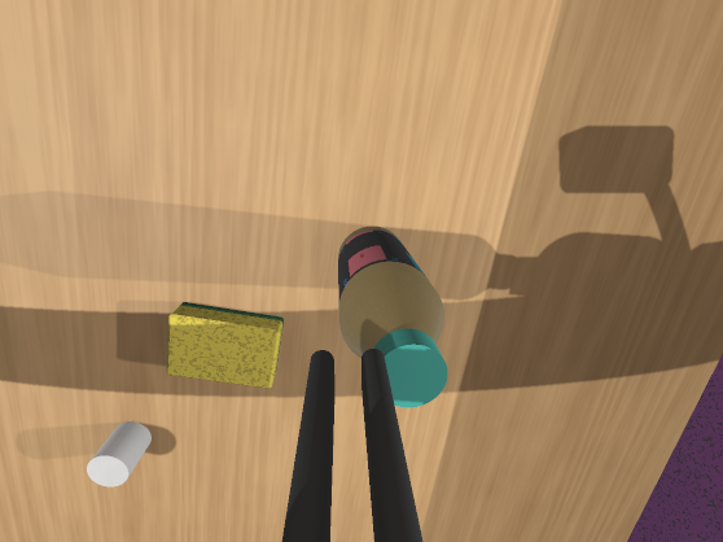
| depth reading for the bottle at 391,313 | 16.1cm |
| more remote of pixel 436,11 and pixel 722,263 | pixel 722,263 |
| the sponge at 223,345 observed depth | 28.3cm |
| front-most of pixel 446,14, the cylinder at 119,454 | pixel 446,14 |
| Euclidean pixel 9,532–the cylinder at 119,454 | 21.3cm |
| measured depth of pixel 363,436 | 35.7cm |
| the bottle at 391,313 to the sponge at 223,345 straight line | 18.1cm |
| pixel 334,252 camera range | 29.1cm |
